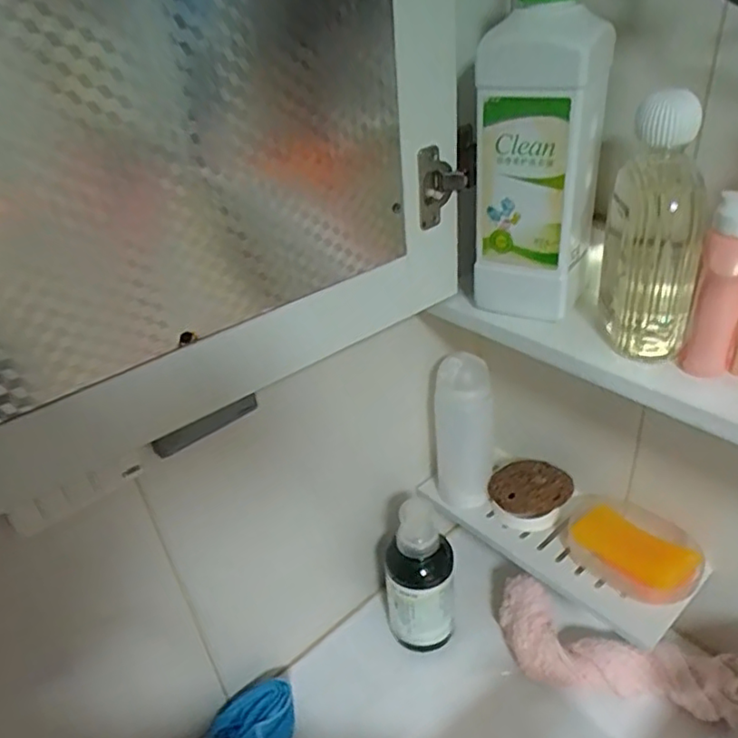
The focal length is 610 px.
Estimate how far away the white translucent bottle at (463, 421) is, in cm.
63.2
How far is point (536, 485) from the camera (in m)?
0.627
